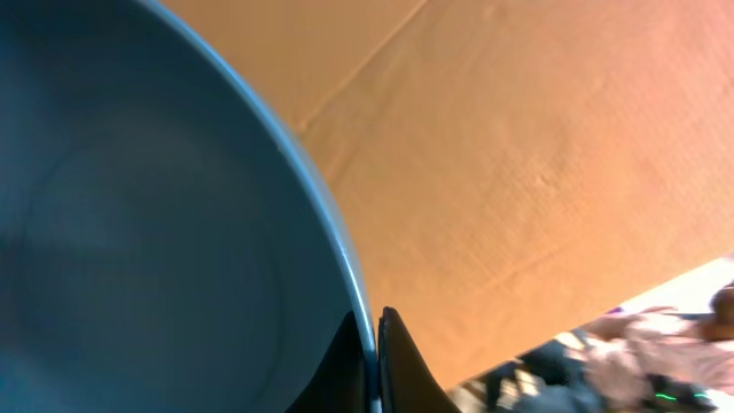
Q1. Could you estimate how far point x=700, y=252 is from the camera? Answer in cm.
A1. 38.4 cm

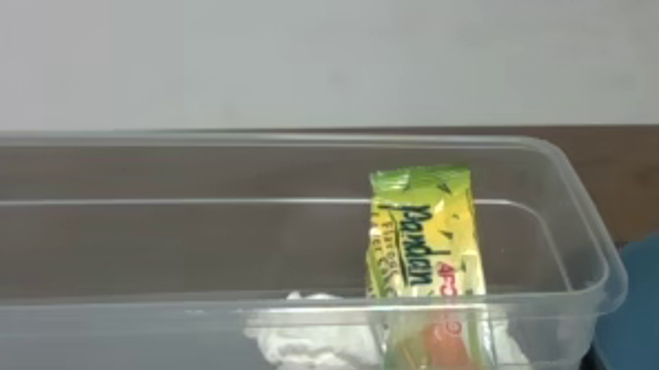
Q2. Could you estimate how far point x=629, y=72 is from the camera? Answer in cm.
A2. 59.3 cm

